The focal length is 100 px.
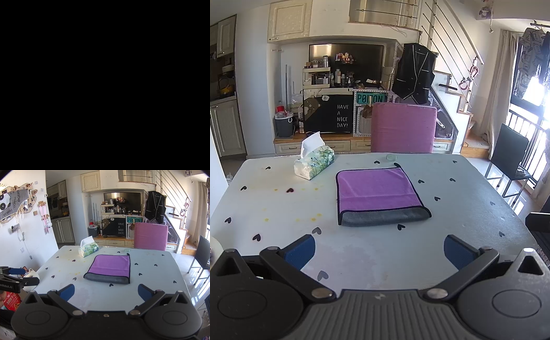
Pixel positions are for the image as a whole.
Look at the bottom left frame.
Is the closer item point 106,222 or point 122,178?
point 122,178

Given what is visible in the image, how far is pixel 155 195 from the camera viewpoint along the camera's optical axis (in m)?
1.48

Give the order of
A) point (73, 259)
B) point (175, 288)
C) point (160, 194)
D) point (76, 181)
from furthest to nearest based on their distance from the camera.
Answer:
point (76, 181)
point (160, 194)
point (73, 259)
point (175, 288)

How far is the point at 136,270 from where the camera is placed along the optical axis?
661 millimetres

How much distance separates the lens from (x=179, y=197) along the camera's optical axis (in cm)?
134.1

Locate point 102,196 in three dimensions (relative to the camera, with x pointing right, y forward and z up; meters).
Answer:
(-0.133, 2.188, 1.721)

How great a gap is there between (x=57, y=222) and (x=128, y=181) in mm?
2164

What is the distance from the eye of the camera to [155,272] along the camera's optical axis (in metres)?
0.62

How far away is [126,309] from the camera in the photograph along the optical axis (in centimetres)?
42.7

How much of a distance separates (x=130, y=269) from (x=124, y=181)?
1.90 meters

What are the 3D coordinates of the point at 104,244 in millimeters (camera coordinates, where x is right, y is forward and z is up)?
(-76, 2511, 428)

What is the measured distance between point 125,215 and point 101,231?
0.78 m

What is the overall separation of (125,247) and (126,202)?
1156mm

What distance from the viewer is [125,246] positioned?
7.890ft

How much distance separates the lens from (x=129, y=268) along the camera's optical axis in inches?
26.69

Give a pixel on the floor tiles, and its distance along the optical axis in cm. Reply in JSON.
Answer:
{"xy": [183, 261], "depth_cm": 181.3}

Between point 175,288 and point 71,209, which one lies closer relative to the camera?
point 175,288

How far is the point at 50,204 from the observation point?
256.8cm
